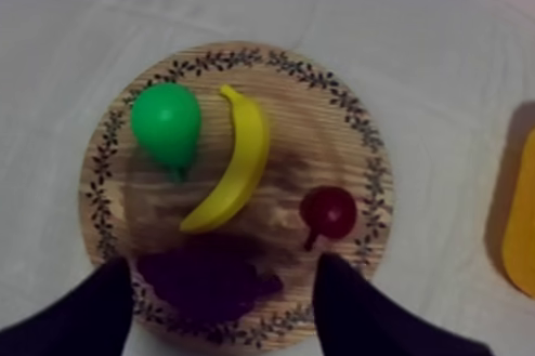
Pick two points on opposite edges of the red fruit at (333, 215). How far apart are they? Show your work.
Physical span ~ 4.7 cm
Edges: (303, 219), (356, 213)
Span in pixels = sqrt((356 - 303)**2 + (219 - 213)**2) = 53 px
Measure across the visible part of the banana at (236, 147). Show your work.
Physical span ~ 12.6 cm
Edges: (213, 228), (251, 98)
Span in pixels = sqrt((251 - 213)**2 + (228 - 98)**2) = 135 px
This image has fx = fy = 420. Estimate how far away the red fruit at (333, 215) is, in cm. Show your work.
Distance = focal length * physical span / span in pixels = 420 * 4.7 / 53 = 37.2 cm
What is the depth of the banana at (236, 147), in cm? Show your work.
Distance = focal length * physical span / span in pixels = 420 * 12.6 / 135 = 39.2 cm
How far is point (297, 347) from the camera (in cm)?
38.3
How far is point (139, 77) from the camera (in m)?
0.412
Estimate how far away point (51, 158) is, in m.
0.414
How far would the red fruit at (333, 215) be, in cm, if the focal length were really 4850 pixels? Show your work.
Distance = focal length * physical span / span in pixels = 4850 * 4.7 / 53 = 430.1 cm
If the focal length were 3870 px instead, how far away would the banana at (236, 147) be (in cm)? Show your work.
Distance = focal length * physical span / span in pixels = 3870 * 12.6 / 135 = 361.2 cm
